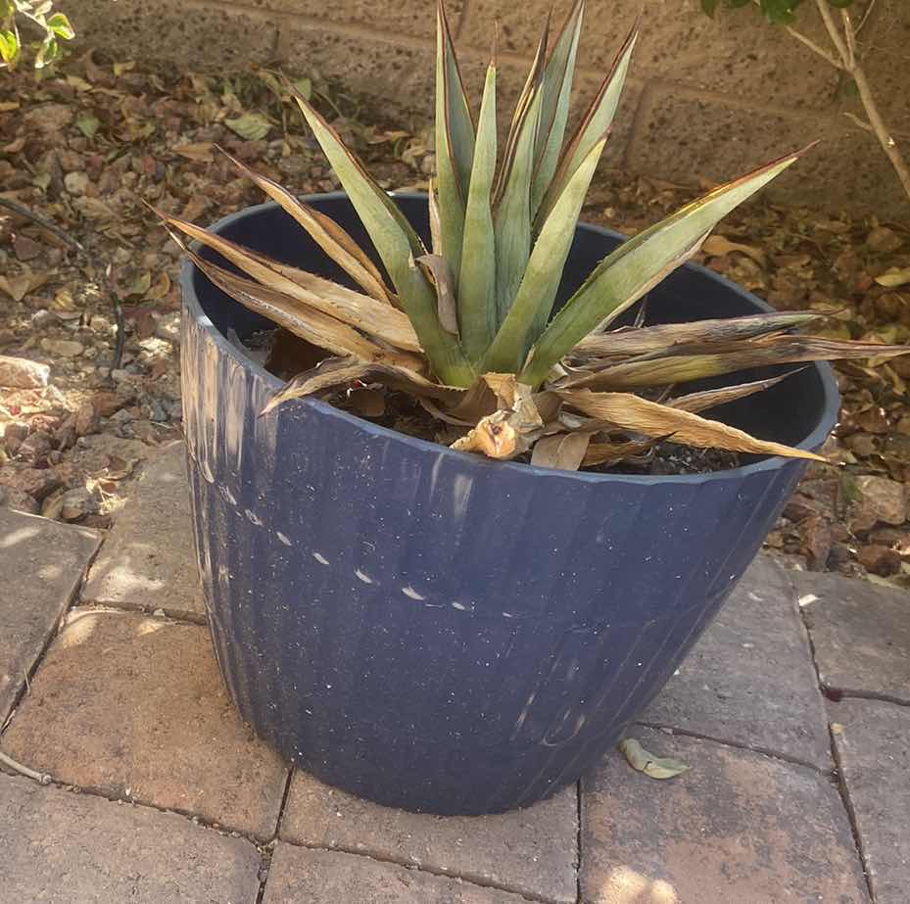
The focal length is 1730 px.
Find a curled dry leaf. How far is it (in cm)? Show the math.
Pixel: (725, 361)
Endpoints: (560, 382), (907, 347)
Size in the image = sqrt((907 - 560)^2 + (382 - 347)^2) = 349 px
Real size: about 20.1 cm
Distance = focal length * real size / size in the image = 1730 * 20.1 / 349 = 99.6 cm
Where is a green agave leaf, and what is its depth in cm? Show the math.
Pixel: (481, 236)
Endpoints: (472, 359), (493, 63)
Size in the image = sqrt((493 - 472)^2 + (359 - 63)^2) = 297 px
Real size: about 16.9 cm
Distance = focal length * real size / size in the image = 1730 * 16.9 / 297 = 98.4 cm
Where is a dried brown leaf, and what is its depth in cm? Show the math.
Pixel: (674, 423)
Endpoints: (558, 394), (823, 460)
Size in the image = sqrt((823 - 558)^2 + (460 - 394)^2) = 273 px
Real size: about 15.2 cm
Distance = focal length * real size / size in the image = 1730 * 15.2 / 273 = 96.3 cm
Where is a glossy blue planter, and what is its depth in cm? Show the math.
Pixel: (452, 562)
Endpoints: (197, 538), (731, 587)
Size in the image = sqrt((731 - 197)^2 + (587 - 538)^2) = 536 px
Real size: about 31.5 cm
Distance = focal length * real size / size in the image = 1730 * 31.5 / 536 = 101.7 cm
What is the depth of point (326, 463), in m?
0.958
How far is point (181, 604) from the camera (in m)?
1.316
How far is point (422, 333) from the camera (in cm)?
100.8
